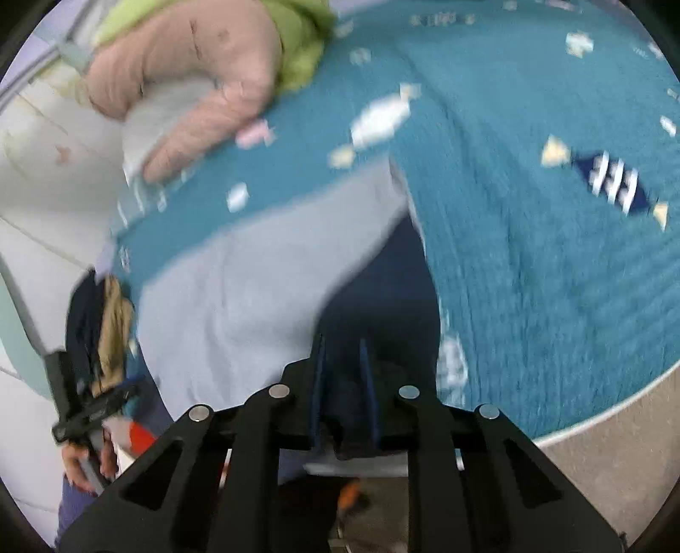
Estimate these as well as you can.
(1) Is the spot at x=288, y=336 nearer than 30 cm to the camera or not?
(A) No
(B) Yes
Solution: (B) Yes
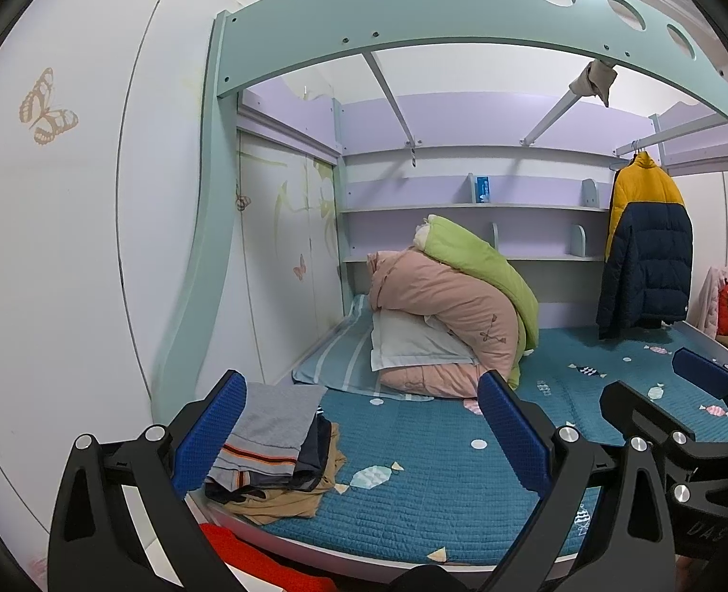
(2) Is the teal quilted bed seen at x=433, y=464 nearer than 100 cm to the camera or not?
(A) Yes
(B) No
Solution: (A) Yes
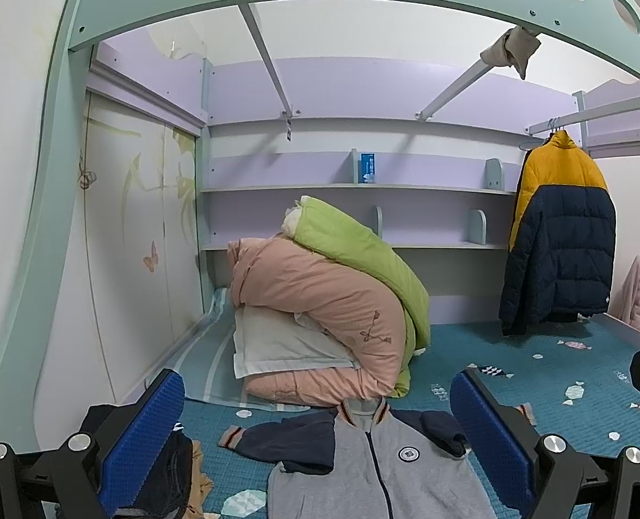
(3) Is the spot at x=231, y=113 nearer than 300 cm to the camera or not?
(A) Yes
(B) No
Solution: (A) Yes
